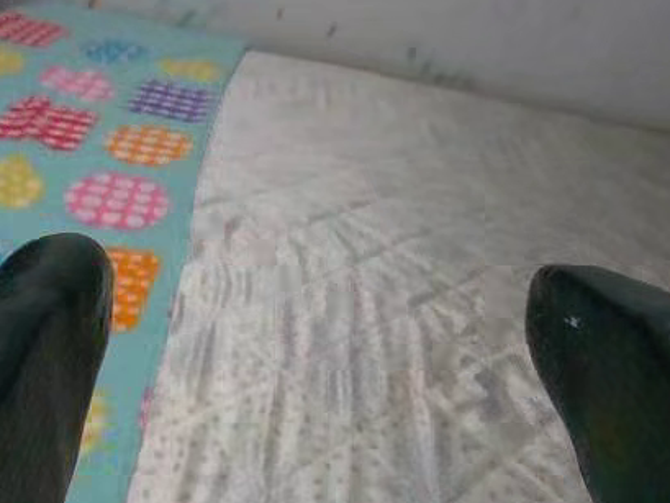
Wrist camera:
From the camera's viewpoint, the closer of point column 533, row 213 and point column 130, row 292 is point column 130, row 292.
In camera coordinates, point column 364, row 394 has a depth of 62.5 centimeters.
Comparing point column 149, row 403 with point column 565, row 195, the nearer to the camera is point column 149, row 403.
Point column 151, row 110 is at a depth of 102.8 centimeters.
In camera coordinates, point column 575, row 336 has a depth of 9.3 centimeters.
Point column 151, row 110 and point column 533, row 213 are 60.5 centimeters apart.
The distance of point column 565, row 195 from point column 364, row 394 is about 64.3 centimeters.
